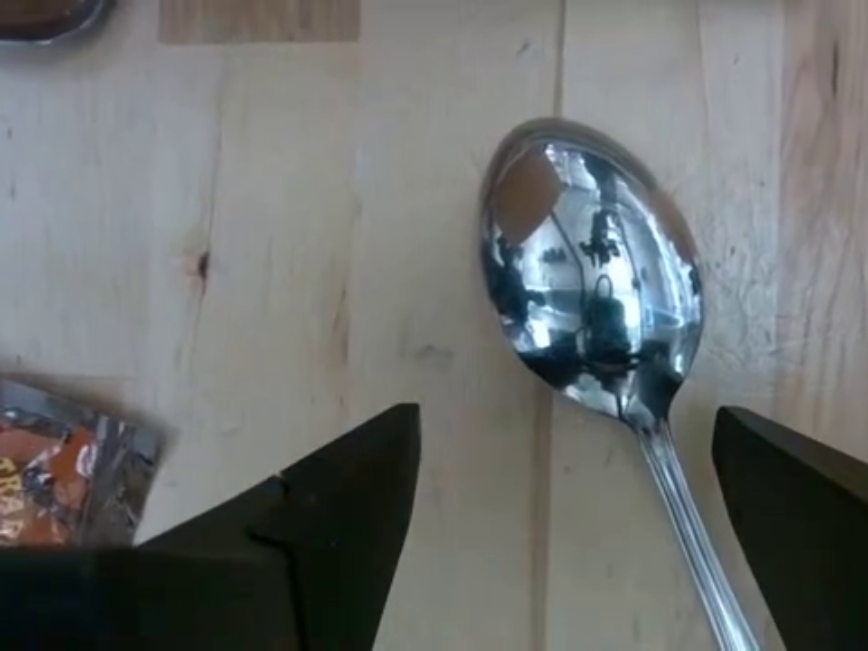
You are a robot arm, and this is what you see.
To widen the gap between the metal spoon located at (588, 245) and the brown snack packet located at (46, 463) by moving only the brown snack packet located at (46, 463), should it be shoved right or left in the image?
left
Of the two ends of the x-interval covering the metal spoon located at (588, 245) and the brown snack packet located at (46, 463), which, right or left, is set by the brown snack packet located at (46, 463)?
left
